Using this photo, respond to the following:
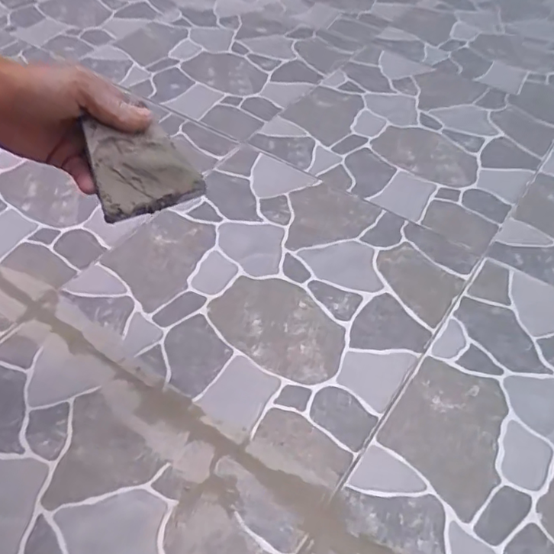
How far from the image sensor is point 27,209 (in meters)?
0.764

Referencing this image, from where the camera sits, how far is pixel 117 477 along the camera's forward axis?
1.729 ft

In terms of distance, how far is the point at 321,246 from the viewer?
2.368 feet

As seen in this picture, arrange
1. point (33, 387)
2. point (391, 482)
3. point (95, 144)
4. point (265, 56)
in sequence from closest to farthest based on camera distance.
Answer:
point (95, 144), point (391, 482), point (33, 387), point (265, 56)

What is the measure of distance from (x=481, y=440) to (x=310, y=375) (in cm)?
18.8

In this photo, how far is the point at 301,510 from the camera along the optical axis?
1.673 feet

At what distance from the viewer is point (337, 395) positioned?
1.929ft

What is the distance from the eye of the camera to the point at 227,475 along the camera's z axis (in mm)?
530

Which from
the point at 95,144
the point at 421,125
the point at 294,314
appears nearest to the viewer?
the point at 95,144

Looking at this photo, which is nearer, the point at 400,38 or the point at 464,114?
the point at 464,114

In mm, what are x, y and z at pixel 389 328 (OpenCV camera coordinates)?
(133, 61, 643)

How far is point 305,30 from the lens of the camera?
1.052m

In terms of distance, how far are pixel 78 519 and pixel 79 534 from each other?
1.3 centimetres

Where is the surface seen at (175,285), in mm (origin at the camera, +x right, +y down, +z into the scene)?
(-127, 10, 680)

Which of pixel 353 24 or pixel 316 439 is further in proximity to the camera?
pixel 353 24

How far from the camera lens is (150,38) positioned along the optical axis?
1.080 metres

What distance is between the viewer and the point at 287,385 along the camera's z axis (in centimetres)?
59.5

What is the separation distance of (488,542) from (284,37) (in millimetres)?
905

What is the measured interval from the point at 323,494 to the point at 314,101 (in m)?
0.660

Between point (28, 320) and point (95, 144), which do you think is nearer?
point (95, 144)

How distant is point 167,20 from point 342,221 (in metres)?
0.677

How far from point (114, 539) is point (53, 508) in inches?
2.59

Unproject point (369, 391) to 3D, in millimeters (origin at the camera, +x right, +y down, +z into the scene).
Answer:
(100, 124, 588)
